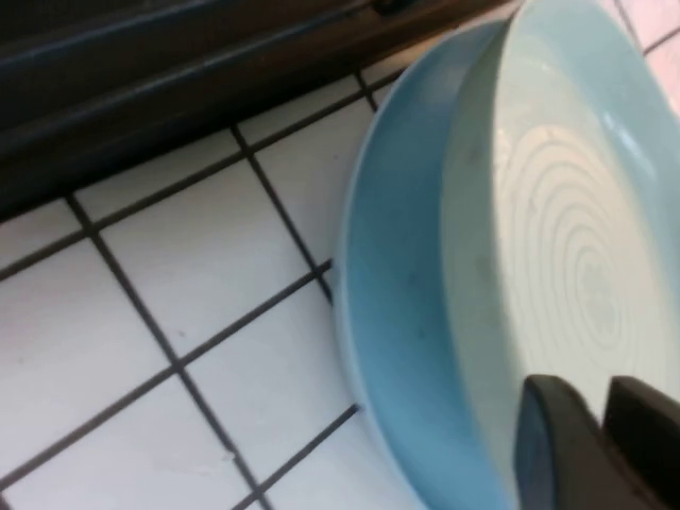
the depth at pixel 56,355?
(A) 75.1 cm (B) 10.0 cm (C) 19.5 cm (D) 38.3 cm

C

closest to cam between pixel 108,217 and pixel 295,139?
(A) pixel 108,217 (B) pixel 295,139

A

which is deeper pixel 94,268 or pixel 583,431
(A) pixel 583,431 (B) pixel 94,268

B

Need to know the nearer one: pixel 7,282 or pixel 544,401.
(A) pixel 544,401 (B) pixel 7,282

A

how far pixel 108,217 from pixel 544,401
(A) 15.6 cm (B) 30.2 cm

A

